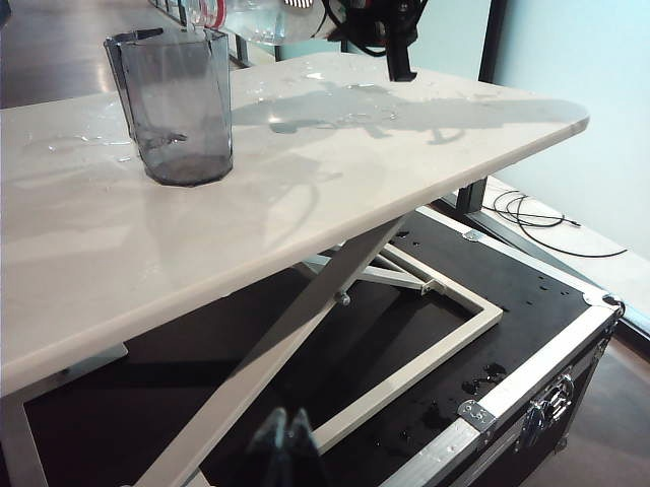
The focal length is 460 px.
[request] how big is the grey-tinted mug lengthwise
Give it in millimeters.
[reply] Approximately 113 mm.
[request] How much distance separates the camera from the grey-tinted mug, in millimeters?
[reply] Approximately 325 mm.
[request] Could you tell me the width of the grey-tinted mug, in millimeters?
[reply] Approximately 75 mm.
